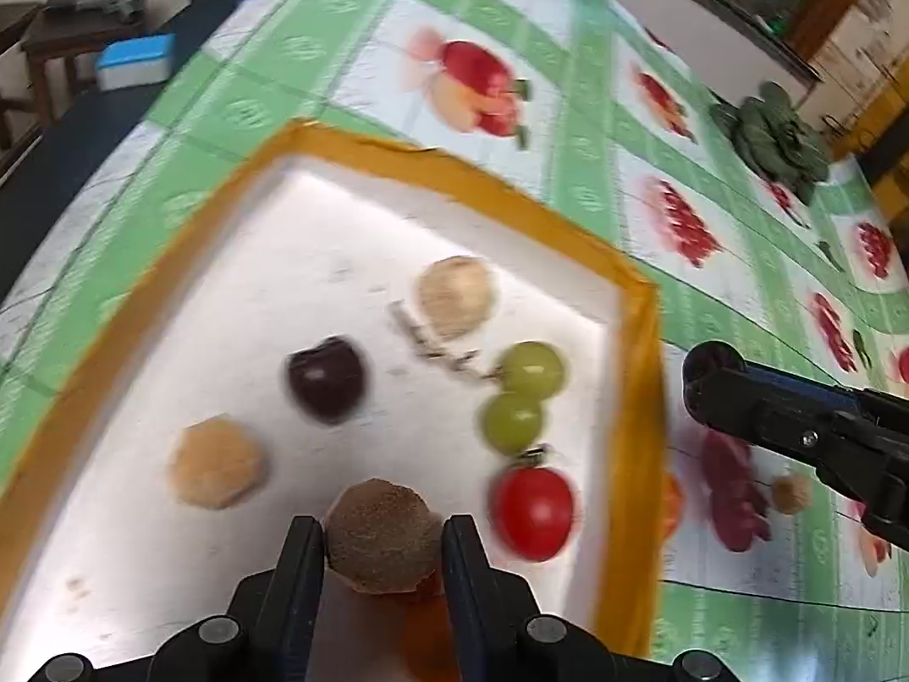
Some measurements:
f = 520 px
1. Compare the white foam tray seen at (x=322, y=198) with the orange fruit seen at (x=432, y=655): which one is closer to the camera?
Going with the orange fruit.
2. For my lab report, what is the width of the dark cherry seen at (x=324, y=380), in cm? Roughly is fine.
Roughly 3 centimetres.
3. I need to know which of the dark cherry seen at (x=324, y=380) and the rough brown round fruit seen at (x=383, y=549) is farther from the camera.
I think the dark cherry.
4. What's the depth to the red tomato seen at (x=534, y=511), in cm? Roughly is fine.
That's 17 centimetres.
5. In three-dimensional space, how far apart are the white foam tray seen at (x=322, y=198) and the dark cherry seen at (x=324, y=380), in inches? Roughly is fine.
Around 4 inches, point to point.
